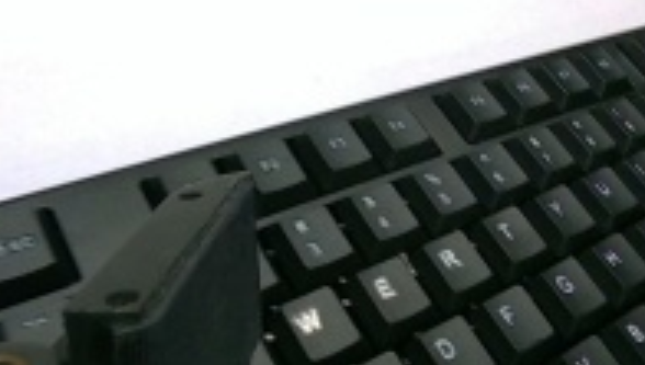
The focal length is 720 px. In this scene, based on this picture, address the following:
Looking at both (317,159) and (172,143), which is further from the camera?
(172,143)

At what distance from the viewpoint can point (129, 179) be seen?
6.52 inches

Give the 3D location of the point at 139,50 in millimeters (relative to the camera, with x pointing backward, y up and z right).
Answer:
(-221, 39, -53)

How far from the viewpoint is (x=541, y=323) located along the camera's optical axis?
160 millimetres

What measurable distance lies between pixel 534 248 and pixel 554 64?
75 millimetres

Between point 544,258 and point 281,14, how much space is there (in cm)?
12.5

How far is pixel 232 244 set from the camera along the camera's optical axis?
0.094 metres

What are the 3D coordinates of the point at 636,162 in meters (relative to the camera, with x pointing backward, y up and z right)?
(-0.201, 0.006, 0.093)

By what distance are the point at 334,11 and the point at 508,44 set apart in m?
0.067

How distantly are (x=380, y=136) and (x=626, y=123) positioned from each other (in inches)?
3.27

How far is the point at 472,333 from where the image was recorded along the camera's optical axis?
6.12 inches

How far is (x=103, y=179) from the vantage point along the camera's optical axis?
0.164 m

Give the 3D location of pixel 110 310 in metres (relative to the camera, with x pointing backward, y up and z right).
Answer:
(-0.070, -0.012, -0.019)

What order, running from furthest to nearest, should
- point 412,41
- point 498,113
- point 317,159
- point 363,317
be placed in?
point 412,41
point 498,113
point 317,159
point 363,317

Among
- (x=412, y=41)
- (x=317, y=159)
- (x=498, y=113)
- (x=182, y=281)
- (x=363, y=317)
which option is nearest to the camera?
(x=182, y=281)

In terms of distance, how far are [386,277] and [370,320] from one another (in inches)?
0.41

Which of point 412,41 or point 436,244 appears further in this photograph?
point 412,41

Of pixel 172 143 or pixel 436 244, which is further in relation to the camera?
pixel 172 143

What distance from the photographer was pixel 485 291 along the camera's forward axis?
167 mm

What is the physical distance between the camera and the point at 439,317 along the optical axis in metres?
0.161

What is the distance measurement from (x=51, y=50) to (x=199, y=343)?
0.514ft

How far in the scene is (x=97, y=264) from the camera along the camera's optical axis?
6.00 inches

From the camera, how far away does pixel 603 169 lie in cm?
19.5
